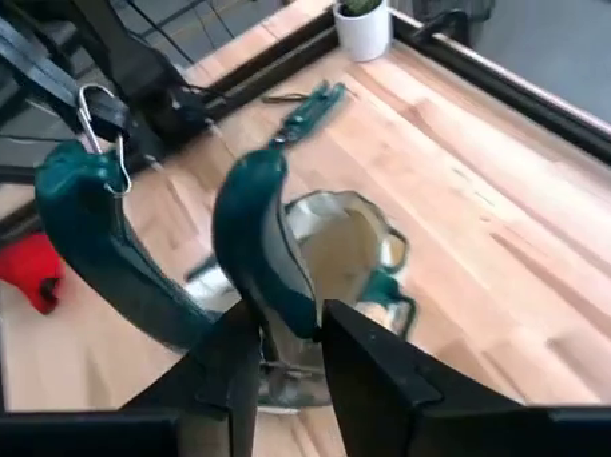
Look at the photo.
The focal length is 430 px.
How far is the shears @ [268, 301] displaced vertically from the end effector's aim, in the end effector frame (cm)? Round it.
1 up

